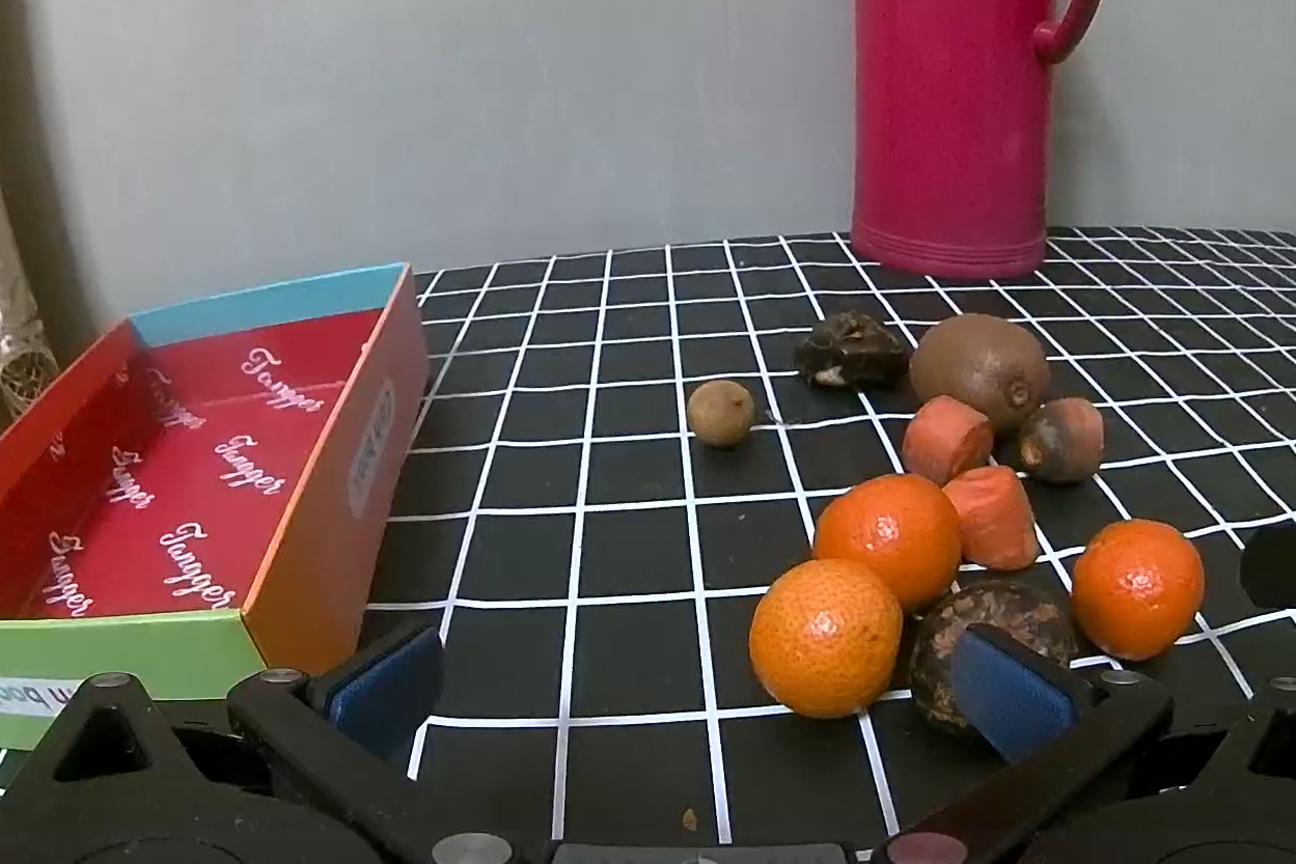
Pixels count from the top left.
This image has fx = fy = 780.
Judging by the image, which way, down or up, should the dark rough fruit at (1003,605) go to reach the tall pink thermos?
Up
In the image, to move the tall pink thermos to the open red box at (172,495), is the direction down or up?
Down
Where is the tall pink thermos relative to the open red box at (172,495) in the image, left or right?
Right
Is a finger opening of 1cm too small for the small brown longan? Answer yes or no.
Yes
If the robot picked up the small brown longan and carried it over to the dark rough fruit at (1003,605), would it move up or down in the image?
Down
When the open red box at (172,495) is moved over to the dark rough fruit at (1003,605), does it end up farther from the camera or closer to it?
Closer
If the robot picked up the small brown longan, would it need to carry it left or right to reach the kiwi?
Right
If the open red box at (172,495) were picked up and set down at the dark rough fruit at (1003,605), which way would it have moved across the image: left or right?
Right
